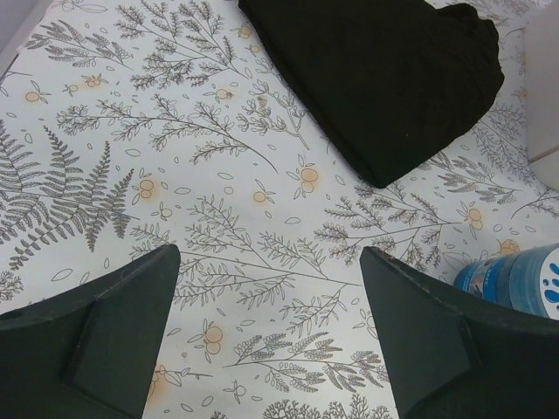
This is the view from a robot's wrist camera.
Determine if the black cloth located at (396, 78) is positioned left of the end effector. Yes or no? no
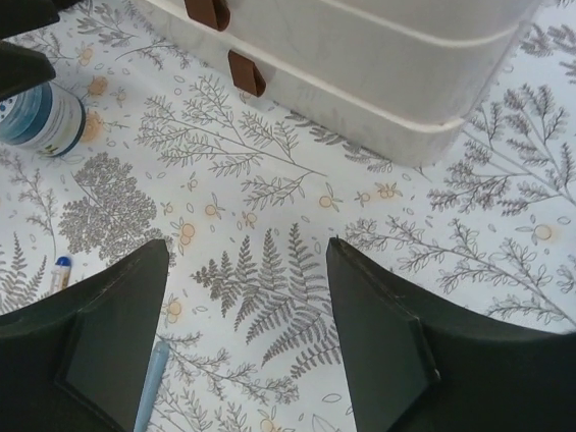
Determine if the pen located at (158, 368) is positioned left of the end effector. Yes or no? yes
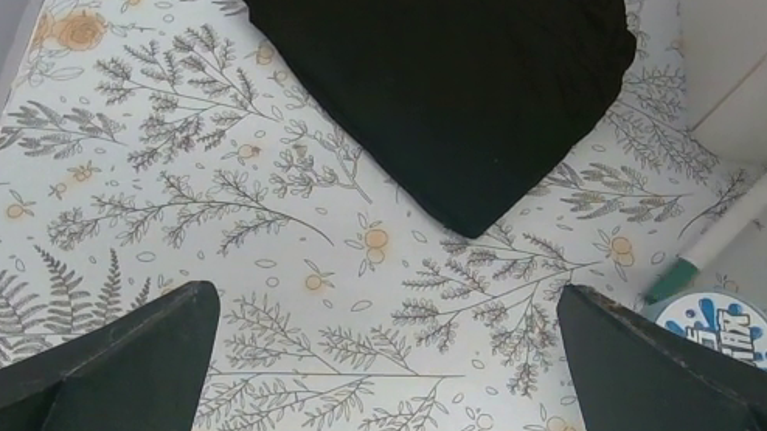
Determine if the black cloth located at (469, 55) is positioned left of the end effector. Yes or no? no
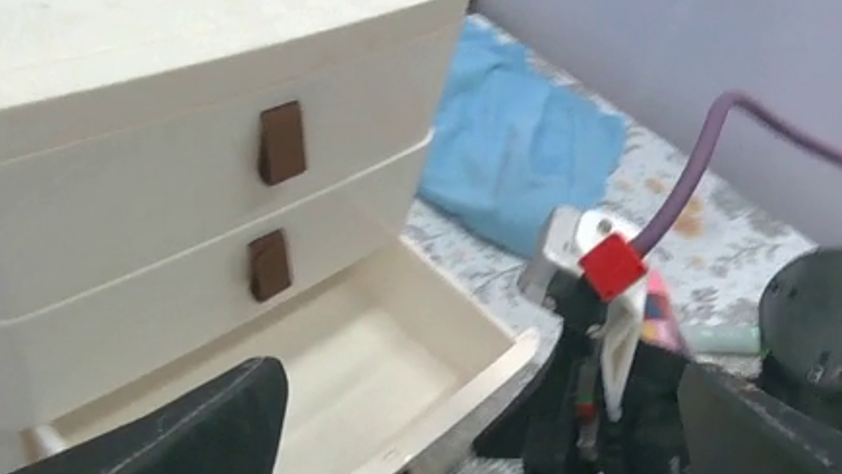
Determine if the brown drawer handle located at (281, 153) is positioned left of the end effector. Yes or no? yes
